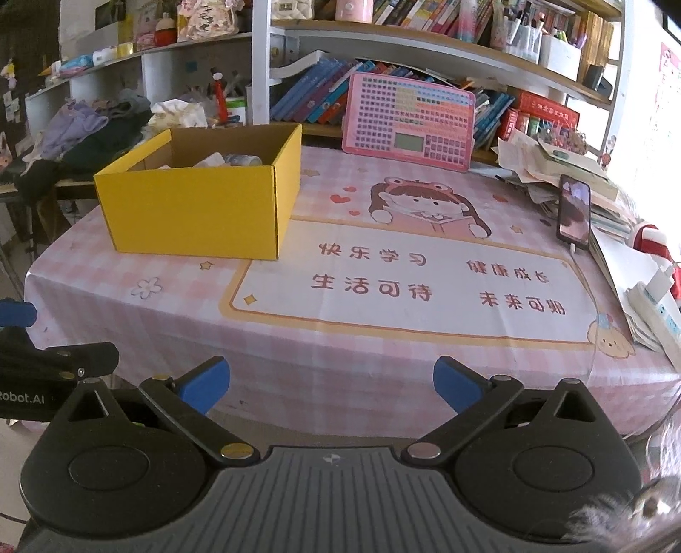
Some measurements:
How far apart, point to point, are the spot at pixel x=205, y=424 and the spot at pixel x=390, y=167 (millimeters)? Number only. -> 681
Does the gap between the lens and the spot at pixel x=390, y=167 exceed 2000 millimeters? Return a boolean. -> false
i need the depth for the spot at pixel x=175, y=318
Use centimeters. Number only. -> 30.2
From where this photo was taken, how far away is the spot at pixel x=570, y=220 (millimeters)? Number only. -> 466
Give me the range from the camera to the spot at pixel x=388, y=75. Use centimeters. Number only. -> 65.2
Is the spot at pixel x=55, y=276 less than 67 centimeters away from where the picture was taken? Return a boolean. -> true
